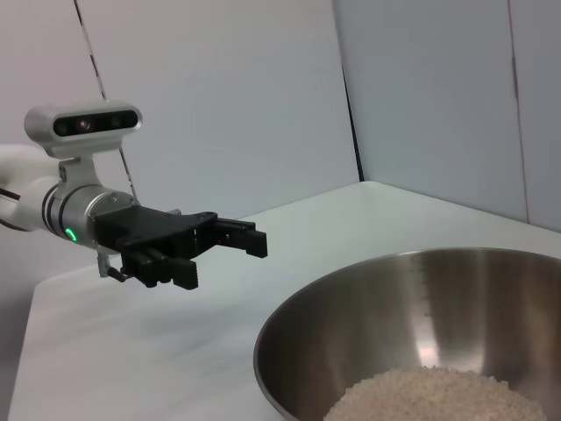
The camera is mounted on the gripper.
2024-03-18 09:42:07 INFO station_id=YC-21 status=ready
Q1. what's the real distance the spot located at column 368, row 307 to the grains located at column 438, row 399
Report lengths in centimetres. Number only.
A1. 7.9

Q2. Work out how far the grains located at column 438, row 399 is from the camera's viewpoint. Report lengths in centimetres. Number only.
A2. 37.3

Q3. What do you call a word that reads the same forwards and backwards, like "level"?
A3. A word like that is called a palindrome.

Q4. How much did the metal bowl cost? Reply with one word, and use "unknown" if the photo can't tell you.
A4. Unknown

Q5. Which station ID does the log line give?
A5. The log line gives the station ID as YC-21.

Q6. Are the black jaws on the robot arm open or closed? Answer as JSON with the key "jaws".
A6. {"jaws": "open"}

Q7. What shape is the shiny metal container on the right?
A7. Round, with curved sides

